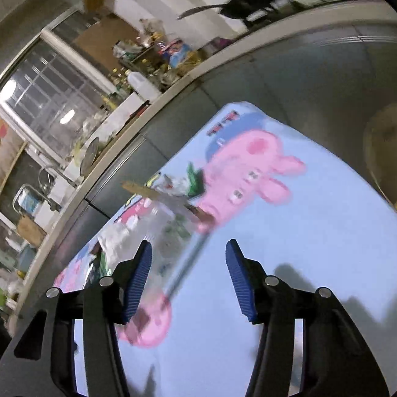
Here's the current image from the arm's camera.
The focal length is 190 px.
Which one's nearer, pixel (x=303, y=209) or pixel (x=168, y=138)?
pixel (x=303, y=209)

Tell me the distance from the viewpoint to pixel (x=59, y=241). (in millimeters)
roughly 720 mm

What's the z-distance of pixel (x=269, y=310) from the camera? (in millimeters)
roughly 62 mm

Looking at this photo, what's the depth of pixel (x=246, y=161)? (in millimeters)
roughly 254 mm

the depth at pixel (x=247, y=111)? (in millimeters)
roughly 326 mm

